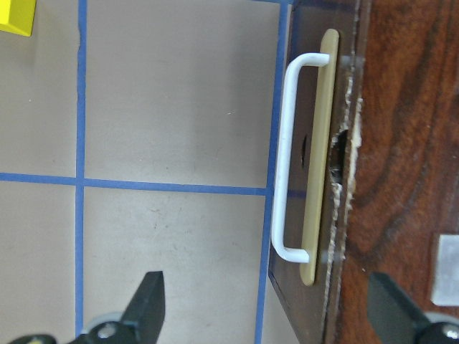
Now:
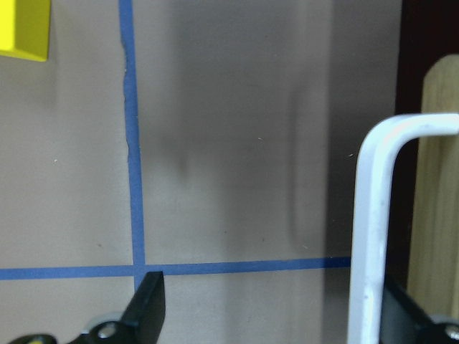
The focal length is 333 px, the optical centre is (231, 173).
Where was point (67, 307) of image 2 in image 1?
[28, 203]
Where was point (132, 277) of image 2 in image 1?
[74, 186]
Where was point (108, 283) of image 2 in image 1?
[58, 189]
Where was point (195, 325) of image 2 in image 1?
[116, 226]
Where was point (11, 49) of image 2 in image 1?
[6, 24]
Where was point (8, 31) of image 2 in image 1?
[5, 12]
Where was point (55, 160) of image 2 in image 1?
[29, 100]
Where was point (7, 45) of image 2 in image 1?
[4, 20]
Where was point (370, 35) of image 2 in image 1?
[243, 34]
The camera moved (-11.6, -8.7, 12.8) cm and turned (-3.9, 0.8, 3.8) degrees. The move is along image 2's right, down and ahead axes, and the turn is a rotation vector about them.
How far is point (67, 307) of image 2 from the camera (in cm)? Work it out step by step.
Same point in image 1: (28, 203)
Lens distortion: small
Without the rotation = (28, 203) rotated by (3.9, -0.8, -3.8) degrees = (24, 194)
Shift in y = 194 − 307 = -113 px
Pixels from centre = 194 − 173 = 21 px
Depth = (focal length × move down − pixels from centre × move ahead) ÷ shift = (333 × (-8.7) − 21 × 12.8) ÷ (-113) = (-2897.1 − 268.8) ÷ (-113) = -3165.9 ÷ (-113) = 28.0 cm
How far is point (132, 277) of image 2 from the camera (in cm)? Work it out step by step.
Same point in image 1: (74, 186)
Lens distortion: small
Without the rotation = (74, 186) rotated by (3.9, -0.8, -3.8) degrees = (69, 174)
Shift in y = 174 − 277 = -103 px
Pixels from centre = 174 − 173 = 1 px
Depth = (focal length × move down − pixels from centre × move ahead) ÷ shift = (333 × (-8.7) − 1 × 12.8) ÷ (-103) = (-2897.1 − 12.8) ÷ (-103) = -2909.9 ÷ (-103) = 28.3 cm
